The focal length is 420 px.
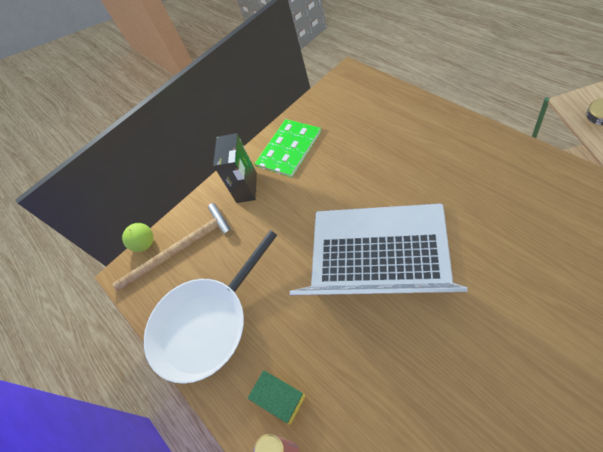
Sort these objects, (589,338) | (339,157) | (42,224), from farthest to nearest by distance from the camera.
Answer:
(42,224), (339,157), (589,338)

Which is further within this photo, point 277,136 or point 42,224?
point 42,224

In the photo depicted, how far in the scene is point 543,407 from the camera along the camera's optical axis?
76.4 cm

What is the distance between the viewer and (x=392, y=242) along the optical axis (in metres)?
0.988

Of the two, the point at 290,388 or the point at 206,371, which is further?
the point at 206,371

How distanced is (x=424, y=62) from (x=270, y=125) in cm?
159.6

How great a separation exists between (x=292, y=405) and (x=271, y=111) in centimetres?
115.5

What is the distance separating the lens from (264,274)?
1033 mm

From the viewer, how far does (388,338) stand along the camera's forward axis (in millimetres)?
888

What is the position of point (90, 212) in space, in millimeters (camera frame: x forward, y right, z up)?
(1331, -668, 42)

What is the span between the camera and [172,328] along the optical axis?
1.009 meters

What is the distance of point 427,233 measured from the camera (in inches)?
38.59

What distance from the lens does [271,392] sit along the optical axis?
33.71 inches

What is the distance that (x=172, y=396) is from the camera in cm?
178.5

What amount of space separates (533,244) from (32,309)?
2322mm

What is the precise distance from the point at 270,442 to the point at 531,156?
0.885 m

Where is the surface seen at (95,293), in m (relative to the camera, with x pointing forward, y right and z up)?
(2.152, -1.054, -0.345)
